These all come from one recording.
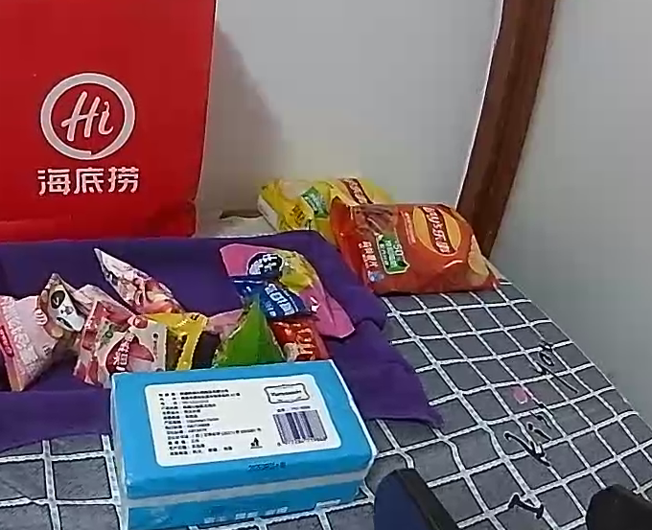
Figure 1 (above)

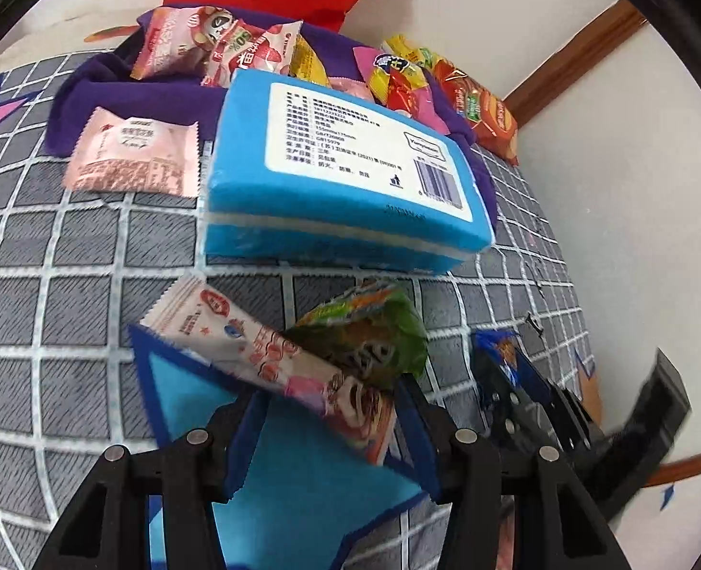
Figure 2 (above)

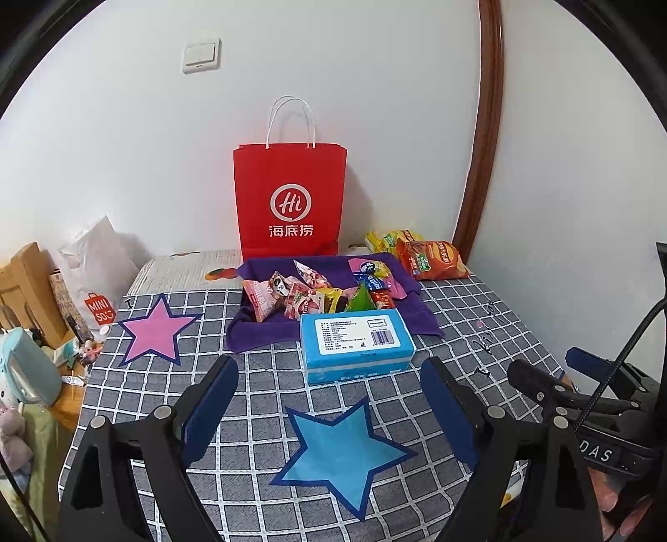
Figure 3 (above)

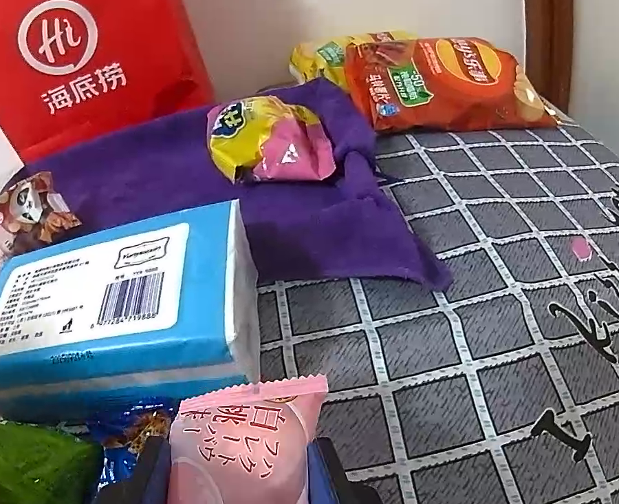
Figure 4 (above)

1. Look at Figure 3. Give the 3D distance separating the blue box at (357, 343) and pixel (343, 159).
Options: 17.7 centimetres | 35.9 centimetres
35.9 centimetres
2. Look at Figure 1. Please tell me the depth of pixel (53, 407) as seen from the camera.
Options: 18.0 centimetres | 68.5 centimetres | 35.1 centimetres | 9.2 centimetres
35.1 centimetres
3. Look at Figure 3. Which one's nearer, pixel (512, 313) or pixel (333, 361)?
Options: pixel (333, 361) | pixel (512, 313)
pixel (333, 361)
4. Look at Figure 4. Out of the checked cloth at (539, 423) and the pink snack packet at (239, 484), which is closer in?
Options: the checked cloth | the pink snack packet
the pink snack packet
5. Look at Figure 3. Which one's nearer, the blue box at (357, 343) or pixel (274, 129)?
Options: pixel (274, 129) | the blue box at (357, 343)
the blue box at (357, 343)
